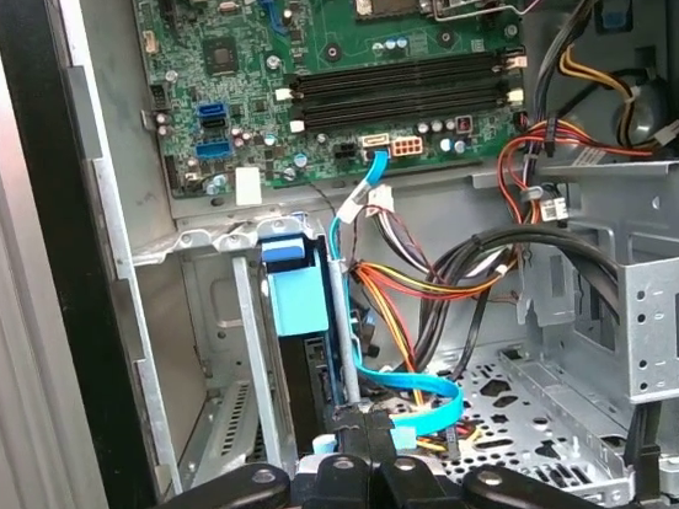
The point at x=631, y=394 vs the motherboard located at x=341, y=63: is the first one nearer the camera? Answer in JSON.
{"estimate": true}

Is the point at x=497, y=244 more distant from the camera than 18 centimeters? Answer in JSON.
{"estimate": true}

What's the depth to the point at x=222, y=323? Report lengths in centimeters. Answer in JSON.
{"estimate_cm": 35.4}

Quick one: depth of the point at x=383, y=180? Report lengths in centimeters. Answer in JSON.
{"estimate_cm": 34.3}

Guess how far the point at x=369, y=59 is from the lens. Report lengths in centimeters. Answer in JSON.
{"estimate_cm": 31.9}

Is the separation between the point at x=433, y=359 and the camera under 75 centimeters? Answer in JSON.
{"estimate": true}

